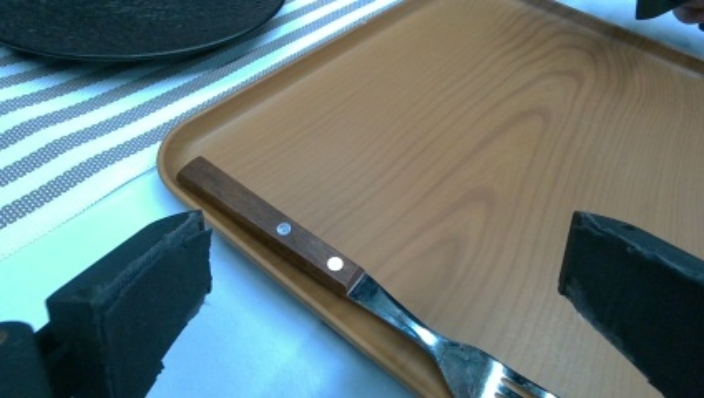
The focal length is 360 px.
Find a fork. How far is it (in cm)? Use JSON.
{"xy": [311, 256], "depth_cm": 14.8}
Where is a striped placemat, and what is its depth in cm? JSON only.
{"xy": [88, 113], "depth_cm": 19.8}
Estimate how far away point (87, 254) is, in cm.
14.9
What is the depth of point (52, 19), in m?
0.234
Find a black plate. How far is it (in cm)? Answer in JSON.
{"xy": [77, 29], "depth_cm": 23.1}
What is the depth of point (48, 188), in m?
0.166
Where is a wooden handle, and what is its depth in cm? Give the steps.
Position in the image: (264, 223)
Edges: (260, 239), (280, 210)
Size in pixels = sqrt((280 - 260)^2 + (239 - 210)^2) = 35 px
True size: about 1.5 cm
Distance = focal length * true size / size in pixels = 360 * 1.5 / 35 = 15.4 cm
